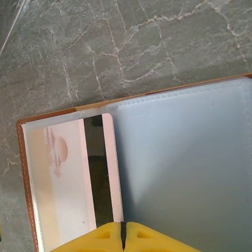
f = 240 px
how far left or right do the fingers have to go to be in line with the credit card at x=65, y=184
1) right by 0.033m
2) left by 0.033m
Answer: 2
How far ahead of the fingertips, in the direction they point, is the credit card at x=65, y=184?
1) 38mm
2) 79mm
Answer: 1
